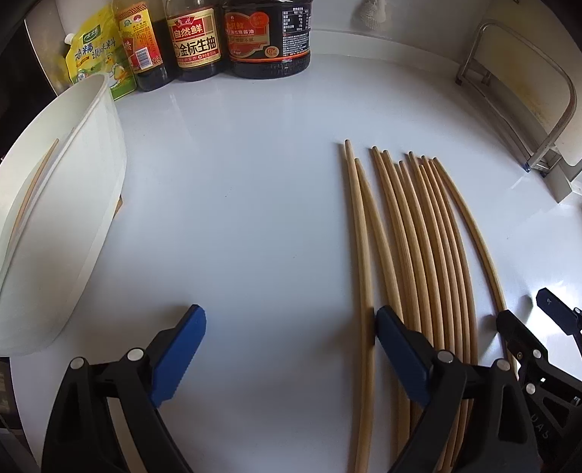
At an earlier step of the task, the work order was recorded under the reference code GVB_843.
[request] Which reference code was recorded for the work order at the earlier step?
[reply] The recorded reference code was GVB_843.
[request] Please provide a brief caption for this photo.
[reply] Wooden sticks on a pale surface beside a gripper
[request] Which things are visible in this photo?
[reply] The photo shows a group of thin wooden sticks, a white bowl-like container, dark bottles or jars with labels, a yellow pouch, a metal rack, and black gripper parts with blue pads.
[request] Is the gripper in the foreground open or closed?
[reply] The gripper is open.
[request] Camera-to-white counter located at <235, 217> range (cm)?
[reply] Depth: 14.1 centimeters.
